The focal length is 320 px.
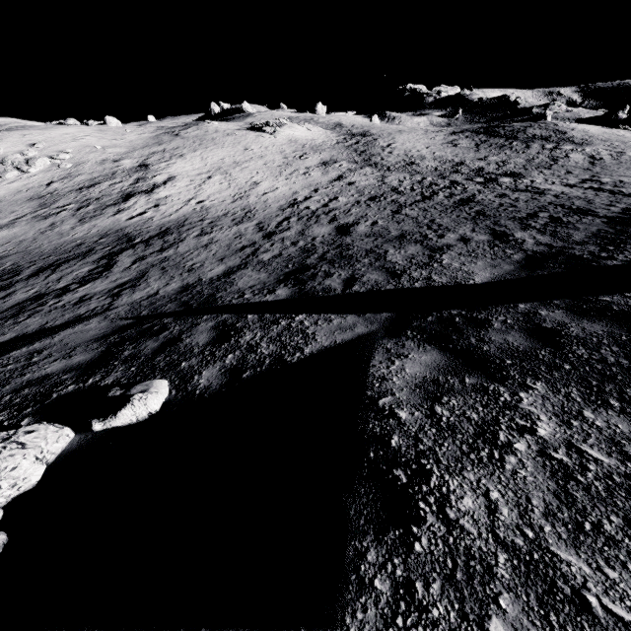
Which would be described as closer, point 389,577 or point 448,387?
point 389,577

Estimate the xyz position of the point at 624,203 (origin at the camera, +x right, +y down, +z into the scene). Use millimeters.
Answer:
(10524, -3810, 10742)

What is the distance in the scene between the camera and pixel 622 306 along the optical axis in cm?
435

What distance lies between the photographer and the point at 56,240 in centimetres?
1560

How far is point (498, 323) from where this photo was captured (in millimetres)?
4578

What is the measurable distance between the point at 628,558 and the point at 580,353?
2579 millimetres

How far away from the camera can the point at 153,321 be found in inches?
278

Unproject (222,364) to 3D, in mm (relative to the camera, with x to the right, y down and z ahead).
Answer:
(-1413, 740, 4785)

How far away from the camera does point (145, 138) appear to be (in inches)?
1347

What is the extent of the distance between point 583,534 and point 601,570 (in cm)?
18

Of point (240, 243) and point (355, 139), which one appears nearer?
point (240, 243)

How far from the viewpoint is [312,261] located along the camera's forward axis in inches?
374

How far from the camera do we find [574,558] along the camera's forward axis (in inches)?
60.4

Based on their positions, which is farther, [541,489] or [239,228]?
[239,228]

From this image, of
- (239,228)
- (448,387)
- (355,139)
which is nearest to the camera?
(448,387)

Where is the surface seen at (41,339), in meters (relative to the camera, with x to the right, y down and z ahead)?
(-5.92, 0.52, 6.83)

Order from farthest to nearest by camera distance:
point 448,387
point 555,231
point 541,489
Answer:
point 555,231 → point 448,387 → point 541,489

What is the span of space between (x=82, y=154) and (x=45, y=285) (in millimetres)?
23610

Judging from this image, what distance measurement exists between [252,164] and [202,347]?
85.0 ft

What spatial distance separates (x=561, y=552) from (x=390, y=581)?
34.2 inches

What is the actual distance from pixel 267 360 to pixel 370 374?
173 centimetres

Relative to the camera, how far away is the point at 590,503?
1.82 metres

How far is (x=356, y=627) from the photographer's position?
1333mm
